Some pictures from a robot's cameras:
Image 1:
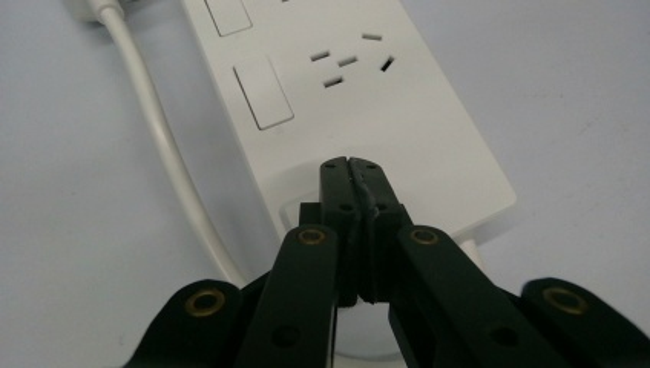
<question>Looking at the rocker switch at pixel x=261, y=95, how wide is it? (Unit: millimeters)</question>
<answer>14</answer>
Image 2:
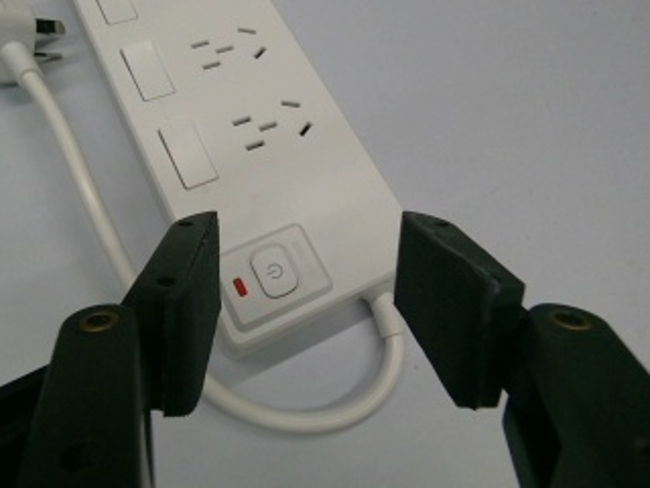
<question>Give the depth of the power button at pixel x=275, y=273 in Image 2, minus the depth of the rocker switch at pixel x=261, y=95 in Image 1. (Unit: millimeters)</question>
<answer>33</answer>
